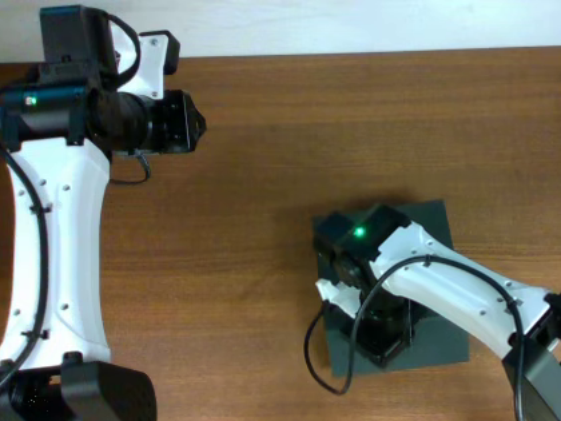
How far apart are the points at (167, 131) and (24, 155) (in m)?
0.199
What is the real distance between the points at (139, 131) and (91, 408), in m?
0.293
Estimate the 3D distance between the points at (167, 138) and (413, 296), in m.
0.315
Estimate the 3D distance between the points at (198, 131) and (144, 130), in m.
0.113
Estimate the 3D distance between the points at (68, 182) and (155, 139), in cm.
18.7
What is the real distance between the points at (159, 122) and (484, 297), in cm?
38.1
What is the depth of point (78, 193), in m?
0.470
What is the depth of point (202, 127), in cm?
74.4
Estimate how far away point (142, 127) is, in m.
0.614
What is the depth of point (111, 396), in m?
0.434
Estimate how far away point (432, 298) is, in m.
0.563
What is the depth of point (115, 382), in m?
0.445
